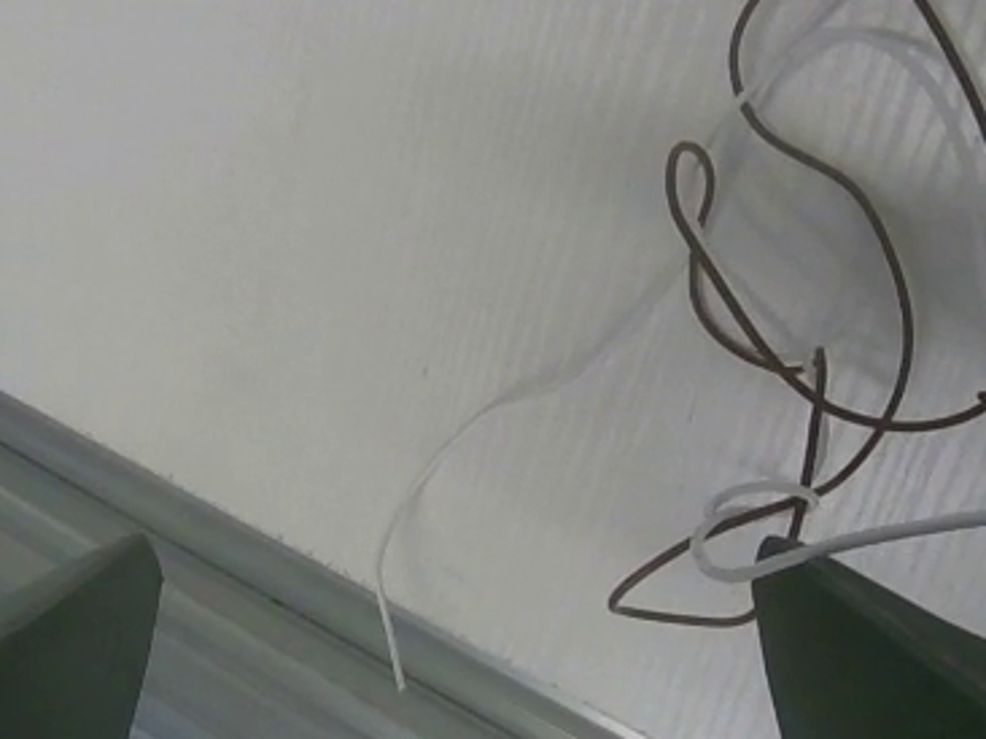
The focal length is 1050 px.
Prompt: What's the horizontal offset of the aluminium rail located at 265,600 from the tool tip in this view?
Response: 6.6 centimeters to the left

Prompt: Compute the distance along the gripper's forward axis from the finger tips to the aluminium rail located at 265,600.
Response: about 9.2 centimeters

